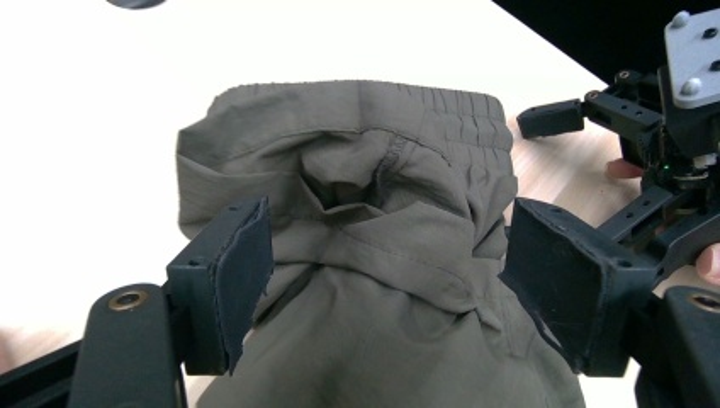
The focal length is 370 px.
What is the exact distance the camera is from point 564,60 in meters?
0.325

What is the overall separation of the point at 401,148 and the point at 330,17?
20.6 cm

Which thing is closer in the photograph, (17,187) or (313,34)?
(17,187)

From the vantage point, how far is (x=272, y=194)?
5.83 inches

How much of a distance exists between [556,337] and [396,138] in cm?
8.1

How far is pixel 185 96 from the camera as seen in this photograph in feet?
0.771

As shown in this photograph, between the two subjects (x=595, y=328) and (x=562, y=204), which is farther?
(x=562, y=204)

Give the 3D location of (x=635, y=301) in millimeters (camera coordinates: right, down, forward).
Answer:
(51, 18, 67)

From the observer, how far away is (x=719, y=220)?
170mm

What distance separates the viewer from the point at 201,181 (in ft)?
0.437

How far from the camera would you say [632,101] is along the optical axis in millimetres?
235

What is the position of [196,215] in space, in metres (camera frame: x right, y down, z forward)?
(-0.059, 0.004, 0.133)

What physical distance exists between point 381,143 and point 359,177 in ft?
0.048

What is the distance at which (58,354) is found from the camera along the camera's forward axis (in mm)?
61

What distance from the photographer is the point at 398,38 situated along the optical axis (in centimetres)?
29.6

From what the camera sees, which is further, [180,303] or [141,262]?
[141,262]

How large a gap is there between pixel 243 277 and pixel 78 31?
0.861 feet
